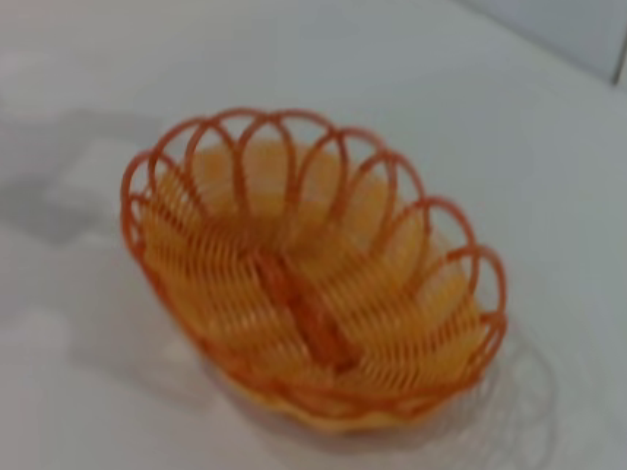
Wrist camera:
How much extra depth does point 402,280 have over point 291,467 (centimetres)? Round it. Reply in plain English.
Around 6 centimetres, I think.
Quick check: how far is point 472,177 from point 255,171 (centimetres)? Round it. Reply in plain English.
Looks like 11 centimetres.
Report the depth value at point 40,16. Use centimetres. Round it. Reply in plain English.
About 55 centimetres from the camera.
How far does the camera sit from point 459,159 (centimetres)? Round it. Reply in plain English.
43 centimetres.
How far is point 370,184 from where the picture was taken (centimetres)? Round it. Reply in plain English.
I'd say 38 centimetres.
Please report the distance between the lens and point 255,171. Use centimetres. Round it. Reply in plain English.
Around 38 centimetres.
